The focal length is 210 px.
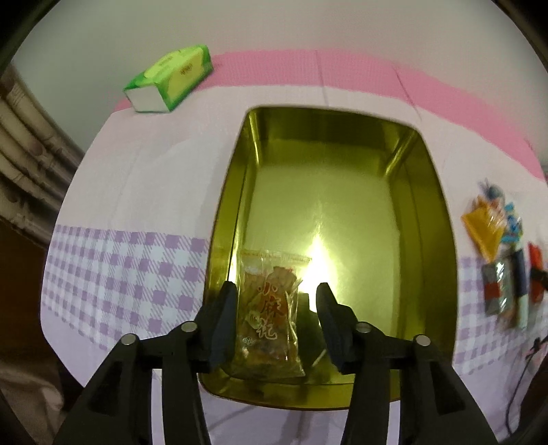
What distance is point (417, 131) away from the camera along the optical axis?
155mm

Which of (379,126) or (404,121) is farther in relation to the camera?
(404,121)

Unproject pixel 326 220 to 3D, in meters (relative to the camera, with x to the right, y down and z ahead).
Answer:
(0.046, -0.010, 0.182)

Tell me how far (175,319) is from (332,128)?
232 mm

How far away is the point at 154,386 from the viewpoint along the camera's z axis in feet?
0.43

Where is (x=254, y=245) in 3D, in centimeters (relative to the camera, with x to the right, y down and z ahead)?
(-1.7, 1.1, 17.8)

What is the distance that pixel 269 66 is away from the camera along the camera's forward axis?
286 mm

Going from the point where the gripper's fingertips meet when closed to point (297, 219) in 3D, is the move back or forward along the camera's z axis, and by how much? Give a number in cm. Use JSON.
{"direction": "forward", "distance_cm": 5.3}

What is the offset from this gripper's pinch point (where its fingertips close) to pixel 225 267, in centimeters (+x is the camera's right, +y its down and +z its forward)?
(-3.6, -0.8, 2.1)

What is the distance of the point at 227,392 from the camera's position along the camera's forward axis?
4.03 inches

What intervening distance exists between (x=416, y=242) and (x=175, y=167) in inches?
10.41

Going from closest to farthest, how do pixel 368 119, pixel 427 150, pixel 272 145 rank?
pixel 427 150, pixel 368 119, pixel 272 145

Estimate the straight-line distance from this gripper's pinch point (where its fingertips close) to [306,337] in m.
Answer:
0.06

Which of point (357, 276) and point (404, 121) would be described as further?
point (404, 121)

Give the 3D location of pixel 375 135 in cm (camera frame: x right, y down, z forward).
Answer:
(10.9, -10.4, 19.1)

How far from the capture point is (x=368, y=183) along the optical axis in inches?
7.61

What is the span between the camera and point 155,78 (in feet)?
0.68

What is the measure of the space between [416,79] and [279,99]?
0.31 meters

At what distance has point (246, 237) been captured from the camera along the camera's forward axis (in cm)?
18.1

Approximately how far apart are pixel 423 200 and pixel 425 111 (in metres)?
0.21

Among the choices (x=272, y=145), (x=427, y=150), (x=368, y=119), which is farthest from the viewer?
(x=272, y=145)

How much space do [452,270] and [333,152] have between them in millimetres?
162

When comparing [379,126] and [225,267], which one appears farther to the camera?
[379,126]

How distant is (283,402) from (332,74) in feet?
1.35

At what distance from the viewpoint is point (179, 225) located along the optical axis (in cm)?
18.7

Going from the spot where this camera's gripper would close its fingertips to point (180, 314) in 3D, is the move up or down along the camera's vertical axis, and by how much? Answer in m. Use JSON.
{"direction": "down", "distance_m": 0.036}

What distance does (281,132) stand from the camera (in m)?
0.20
